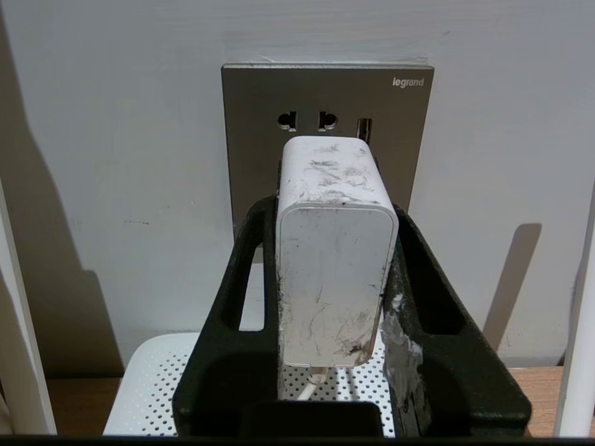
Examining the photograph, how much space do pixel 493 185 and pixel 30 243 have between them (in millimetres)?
236

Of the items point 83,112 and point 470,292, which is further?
point 470,292

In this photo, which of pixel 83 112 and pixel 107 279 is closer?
pixel 83 112

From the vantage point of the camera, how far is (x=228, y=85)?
163mm

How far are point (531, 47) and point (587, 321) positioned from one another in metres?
0.11

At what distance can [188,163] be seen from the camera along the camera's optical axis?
186mm

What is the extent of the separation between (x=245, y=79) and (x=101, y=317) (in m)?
0.16

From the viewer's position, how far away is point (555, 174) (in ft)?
0.65

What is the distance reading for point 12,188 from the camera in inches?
7.44

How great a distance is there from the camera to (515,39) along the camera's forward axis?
0.548 ft

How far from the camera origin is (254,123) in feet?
0.56

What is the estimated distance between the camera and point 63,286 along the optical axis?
21.7 cm

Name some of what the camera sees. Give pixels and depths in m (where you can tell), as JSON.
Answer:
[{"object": "socket plate", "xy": [260, 123], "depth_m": 0.171}, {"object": "white router", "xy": [160, 383], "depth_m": 0.208}, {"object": "scuffed adapter", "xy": [335, 261]}]

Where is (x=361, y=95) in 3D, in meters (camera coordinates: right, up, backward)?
(0.026, 0.052, -0.167)

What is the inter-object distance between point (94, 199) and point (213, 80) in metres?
0.08

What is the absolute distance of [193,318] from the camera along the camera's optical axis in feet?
0.76

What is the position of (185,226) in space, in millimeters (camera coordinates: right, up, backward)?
(-57, -2, -201)
